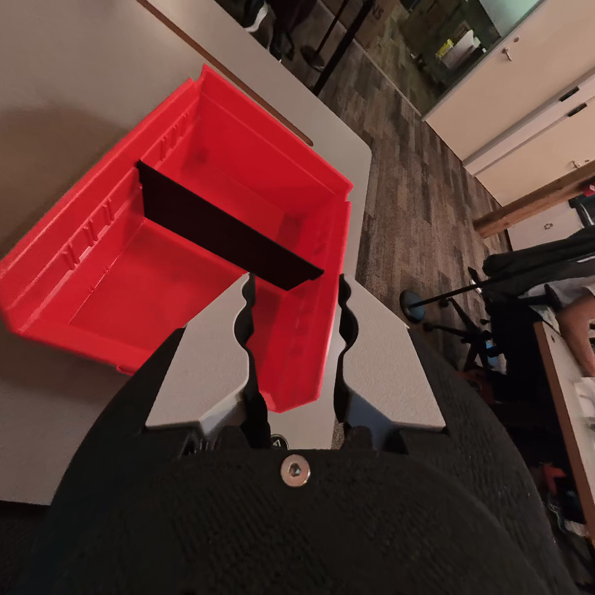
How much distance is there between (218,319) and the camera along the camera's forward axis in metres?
0.10

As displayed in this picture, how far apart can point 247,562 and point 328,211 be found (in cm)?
35.0

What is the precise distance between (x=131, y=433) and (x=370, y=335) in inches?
2.97

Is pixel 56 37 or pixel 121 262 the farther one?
pixel 56 37

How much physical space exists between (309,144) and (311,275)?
35.1 centimetres

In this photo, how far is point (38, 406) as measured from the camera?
0.624 ft

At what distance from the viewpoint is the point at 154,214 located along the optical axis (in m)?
0.26

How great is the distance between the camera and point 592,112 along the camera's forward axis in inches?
114.41

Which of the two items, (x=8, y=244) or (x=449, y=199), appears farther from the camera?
(x=449, y=199)

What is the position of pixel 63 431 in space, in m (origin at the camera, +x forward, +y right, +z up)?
(0.193, -0.181, -0.104)

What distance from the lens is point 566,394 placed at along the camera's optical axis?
0.95m

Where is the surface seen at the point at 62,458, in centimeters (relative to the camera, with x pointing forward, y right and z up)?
(18.8, -17.7, -12.2)

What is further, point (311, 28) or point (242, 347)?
point (311, 28)

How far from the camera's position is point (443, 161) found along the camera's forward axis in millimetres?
3242

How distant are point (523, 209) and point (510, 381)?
2.32 m

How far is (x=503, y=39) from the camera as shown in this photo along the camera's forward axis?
8.491ft

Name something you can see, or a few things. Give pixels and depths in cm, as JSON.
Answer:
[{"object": "chair", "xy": [531, 280], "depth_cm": 135.4}, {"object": "black divider", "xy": [225, 225], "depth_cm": 25.0}, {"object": "empty red bin", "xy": [106, 289], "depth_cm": 23.5}]

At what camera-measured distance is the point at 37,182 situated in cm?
23.5
